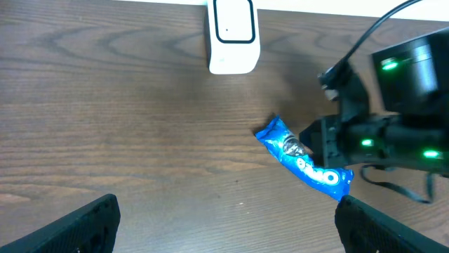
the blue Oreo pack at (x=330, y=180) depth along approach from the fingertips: 232 mm
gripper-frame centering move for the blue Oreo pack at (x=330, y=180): 174 mm to the right, 175 mm down
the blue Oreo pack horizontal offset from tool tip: 174 mm to the right
